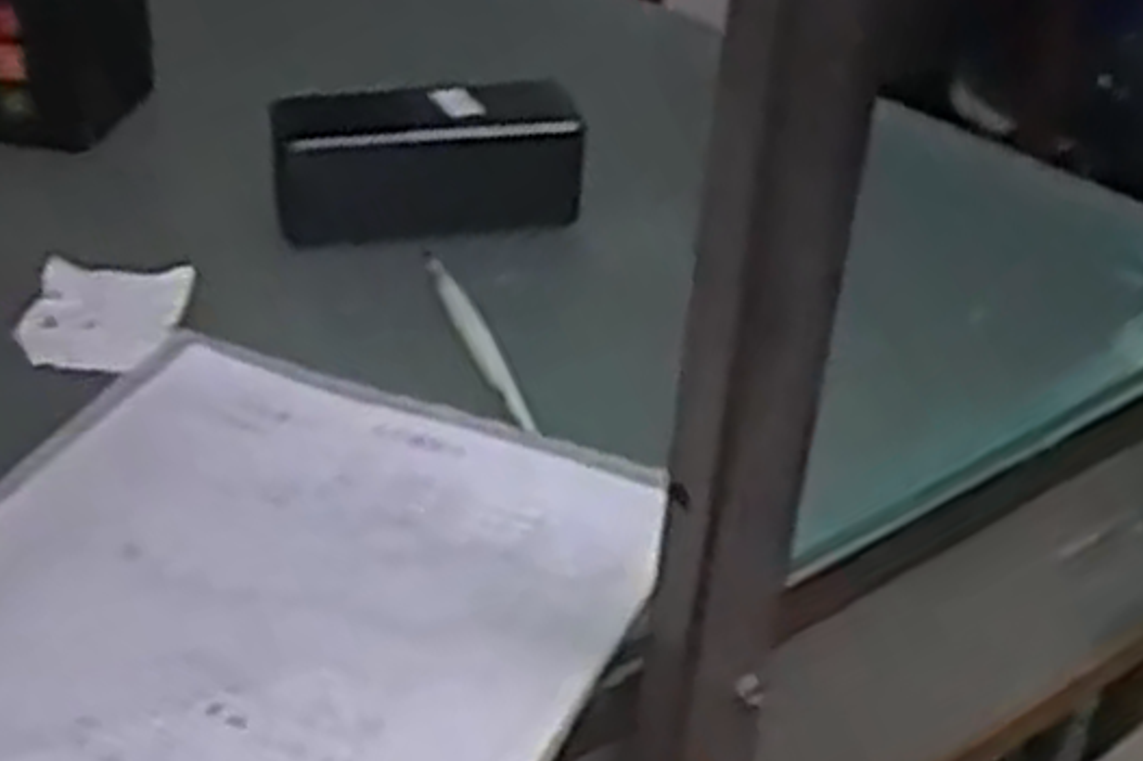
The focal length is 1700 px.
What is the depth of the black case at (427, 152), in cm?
73.6
